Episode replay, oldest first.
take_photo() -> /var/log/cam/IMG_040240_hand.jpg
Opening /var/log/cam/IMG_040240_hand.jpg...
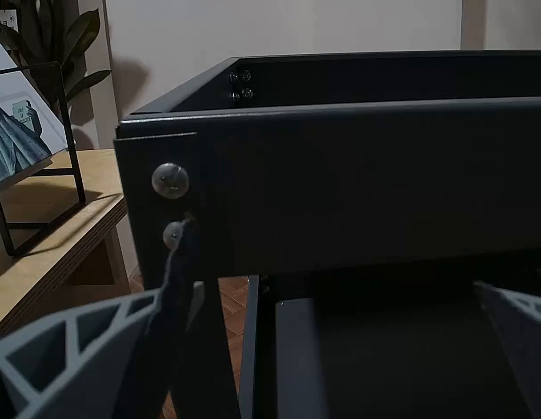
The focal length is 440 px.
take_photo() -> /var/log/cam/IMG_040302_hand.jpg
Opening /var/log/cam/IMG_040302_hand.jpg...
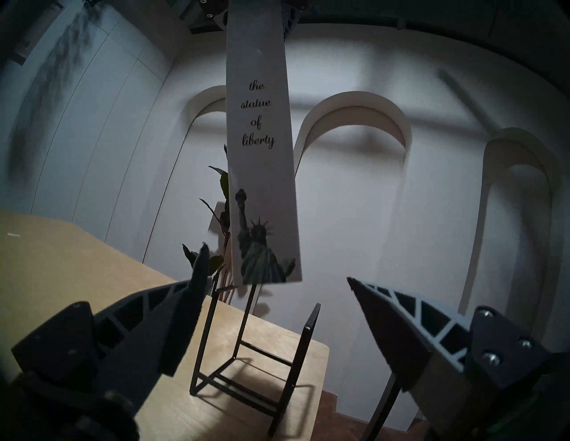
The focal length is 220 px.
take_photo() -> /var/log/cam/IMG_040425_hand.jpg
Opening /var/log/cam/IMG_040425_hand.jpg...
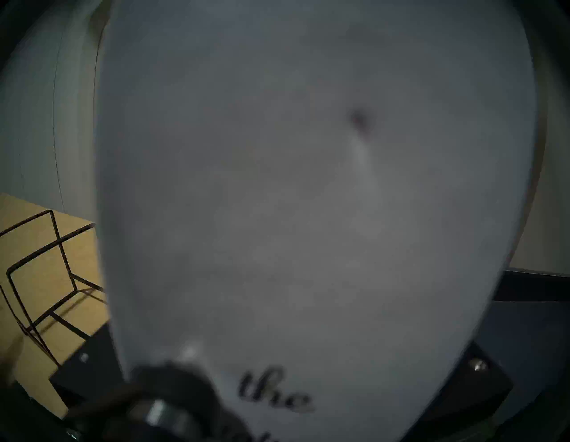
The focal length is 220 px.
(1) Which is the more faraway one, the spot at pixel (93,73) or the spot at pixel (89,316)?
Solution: The spot at pixel (93,73)
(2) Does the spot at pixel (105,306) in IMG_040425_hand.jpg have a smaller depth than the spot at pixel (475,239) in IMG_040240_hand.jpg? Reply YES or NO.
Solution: NO
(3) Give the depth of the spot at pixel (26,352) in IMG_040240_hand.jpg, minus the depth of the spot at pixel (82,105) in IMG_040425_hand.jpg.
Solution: -140.8cm
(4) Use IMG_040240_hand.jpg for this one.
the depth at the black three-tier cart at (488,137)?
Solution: 13.8cm
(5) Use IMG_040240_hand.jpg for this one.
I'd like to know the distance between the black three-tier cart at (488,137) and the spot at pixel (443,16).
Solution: 141.2cm
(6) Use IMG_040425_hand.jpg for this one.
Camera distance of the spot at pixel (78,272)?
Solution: 32.8cm
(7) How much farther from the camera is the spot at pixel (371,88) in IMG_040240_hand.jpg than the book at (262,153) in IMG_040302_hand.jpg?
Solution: 33.4cm
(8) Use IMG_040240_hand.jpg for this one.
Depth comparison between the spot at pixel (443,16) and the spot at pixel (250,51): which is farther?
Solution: The spot at pixel (250,51)
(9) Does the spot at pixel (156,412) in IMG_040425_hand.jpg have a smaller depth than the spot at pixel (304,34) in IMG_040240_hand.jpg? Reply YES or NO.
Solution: YES
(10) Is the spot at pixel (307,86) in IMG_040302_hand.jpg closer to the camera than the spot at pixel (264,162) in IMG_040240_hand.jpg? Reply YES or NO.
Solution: NO
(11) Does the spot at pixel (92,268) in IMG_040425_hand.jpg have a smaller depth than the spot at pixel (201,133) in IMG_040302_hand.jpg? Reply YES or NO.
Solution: YES
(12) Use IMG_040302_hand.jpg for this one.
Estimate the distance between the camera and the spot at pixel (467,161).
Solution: 124.3cm
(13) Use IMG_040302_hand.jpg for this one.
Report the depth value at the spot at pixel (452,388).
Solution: 5.0cm
